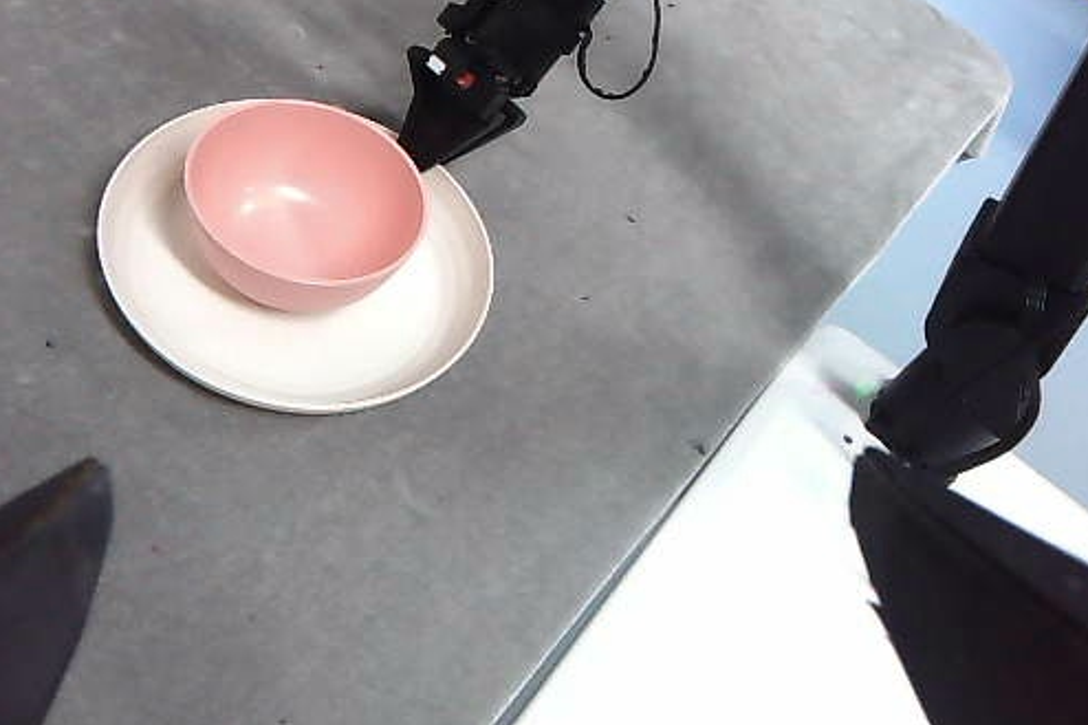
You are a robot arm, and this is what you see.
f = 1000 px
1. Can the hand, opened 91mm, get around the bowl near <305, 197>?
no
